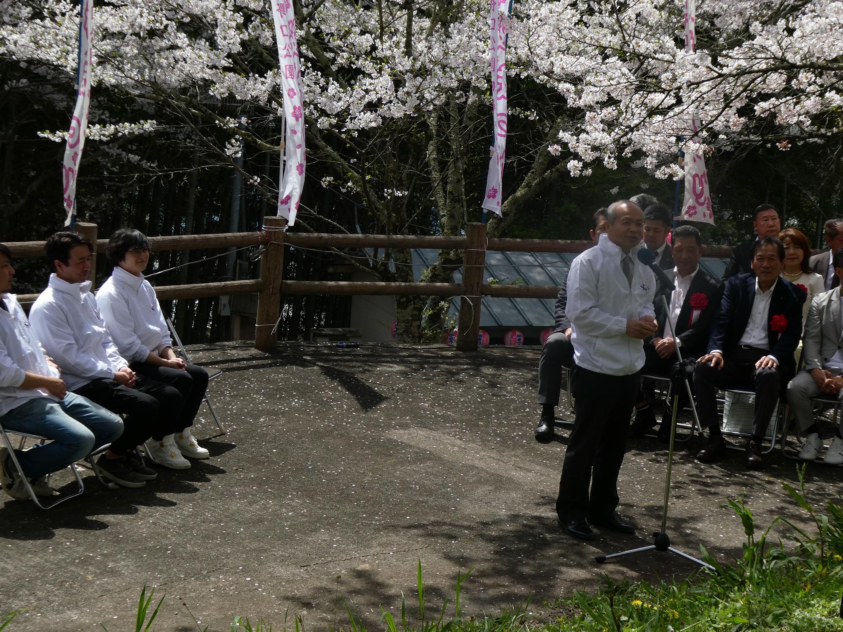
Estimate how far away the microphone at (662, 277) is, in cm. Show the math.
Edges: (640, 249), (673, 289)
Physical size across the line of sight ≈ 26.7 cm
Size in pixels = √((673 − 640)² + (289 − 249)²) = 52 px
Focal length ≈ 870 px
Depth = focal length × physical size ÷ size in pixels = 870 × 26.7 ÷ 52 = 446.7 cm
